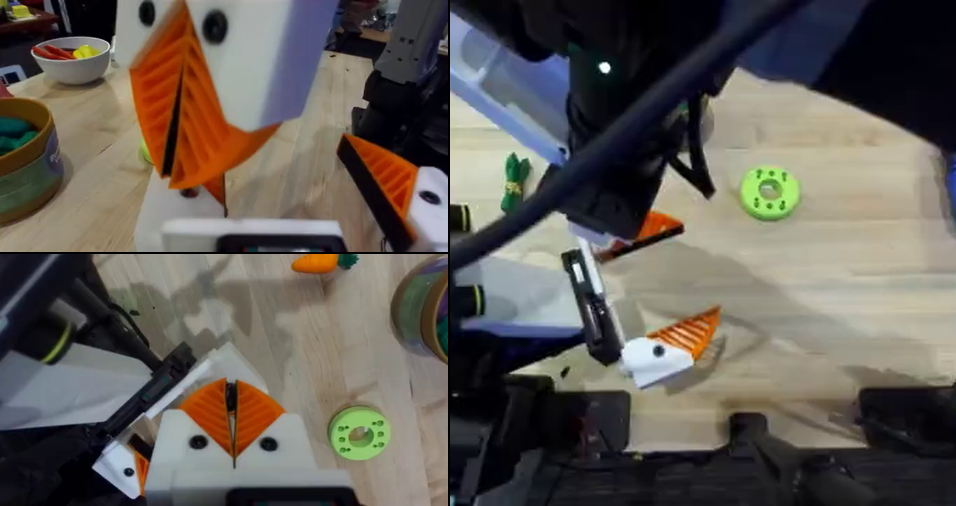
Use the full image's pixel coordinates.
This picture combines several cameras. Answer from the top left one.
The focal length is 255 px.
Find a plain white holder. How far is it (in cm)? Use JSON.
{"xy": [165, 203], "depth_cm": 12.2}
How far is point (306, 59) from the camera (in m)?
0.088
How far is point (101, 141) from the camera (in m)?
0.423
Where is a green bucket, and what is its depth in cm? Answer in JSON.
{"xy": [25, 168], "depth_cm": 27.0}
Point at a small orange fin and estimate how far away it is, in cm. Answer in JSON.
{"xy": [241, 143], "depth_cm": 10.1}
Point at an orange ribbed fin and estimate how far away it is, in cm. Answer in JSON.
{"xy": [379, 183], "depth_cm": 16.1}
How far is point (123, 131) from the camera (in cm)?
45.0
